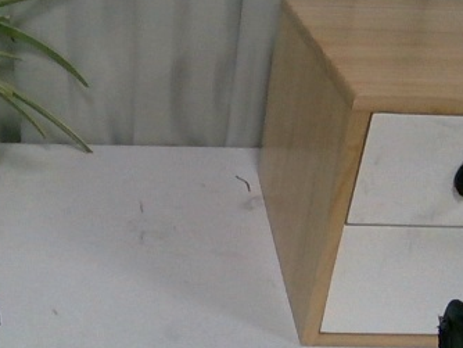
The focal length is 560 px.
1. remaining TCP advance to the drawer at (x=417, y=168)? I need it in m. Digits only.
0.223
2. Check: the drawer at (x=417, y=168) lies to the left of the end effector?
no
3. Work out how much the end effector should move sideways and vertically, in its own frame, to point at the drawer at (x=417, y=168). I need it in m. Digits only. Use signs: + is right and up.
(0.153, -0.097)
